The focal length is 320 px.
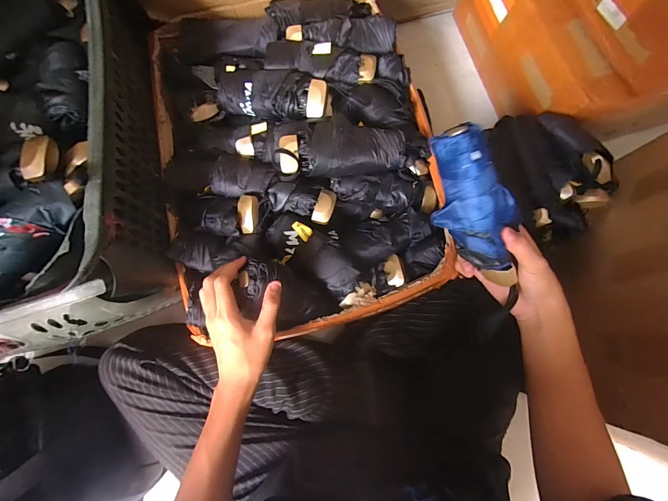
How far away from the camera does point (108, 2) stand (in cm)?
42.8

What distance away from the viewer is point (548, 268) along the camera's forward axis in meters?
0.325

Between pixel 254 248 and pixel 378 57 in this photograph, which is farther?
pixel 378 57

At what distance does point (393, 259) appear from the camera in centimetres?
47.2

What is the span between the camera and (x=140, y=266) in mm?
410

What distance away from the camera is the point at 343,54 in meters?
0.478

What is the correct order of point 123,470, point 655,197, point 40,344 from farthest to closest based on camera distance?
1. point 123,470
2. point 655,197
3. point 40,344

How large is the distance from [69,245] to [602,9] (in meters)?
0.779

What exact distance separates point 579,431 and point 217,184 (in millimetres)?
503

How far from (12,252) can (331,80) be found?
0.437 metres

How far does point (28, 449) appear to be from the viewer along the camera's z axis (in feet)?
1.335

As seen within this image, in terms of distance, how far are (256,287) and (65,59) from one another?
40.1 cm

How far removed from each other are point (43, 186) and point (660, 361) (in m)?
0.629

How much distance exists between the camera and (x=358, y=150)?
426mm

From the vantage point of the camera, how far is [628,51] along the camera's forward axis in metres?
0.487

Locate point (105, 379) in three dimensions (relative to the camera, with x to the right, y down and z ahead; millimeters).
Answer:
(-340, 192, 474)

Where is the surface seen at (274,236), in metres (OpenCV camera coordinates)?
(-0.083, -0.019, 0.445)

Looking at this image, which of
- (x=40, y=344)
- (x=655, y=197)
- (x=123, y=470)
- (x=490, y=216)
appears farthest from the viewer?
(x=123, y=470)

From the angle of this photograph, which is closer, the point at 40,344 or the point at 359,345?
the point at 40,344

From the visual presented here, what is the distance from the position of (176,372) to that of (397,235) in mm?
380

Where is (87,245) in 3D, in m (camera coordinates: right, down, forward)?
(-0.240, -0.005, 0.311)

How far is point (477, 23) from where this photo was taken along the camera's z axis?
0.665 m

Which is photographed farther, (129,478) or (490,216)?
(129,478)
